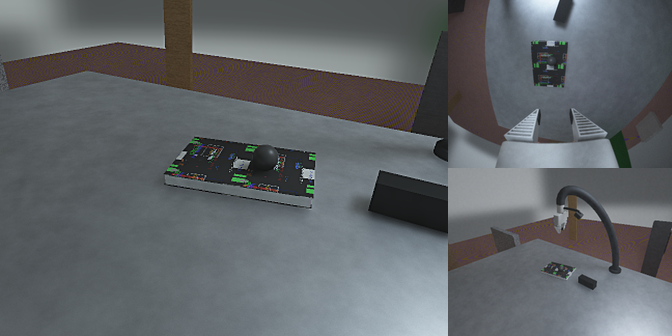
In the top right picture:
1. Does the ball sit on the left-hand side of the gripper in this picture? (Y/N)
Y.
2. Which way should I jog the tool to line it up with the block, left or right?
Right.
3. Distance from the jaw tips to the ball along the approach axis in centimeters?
Approx. 29.6 centimeters.
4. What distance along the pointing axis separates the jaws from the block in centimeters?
Approx. 28.8 centimeters.
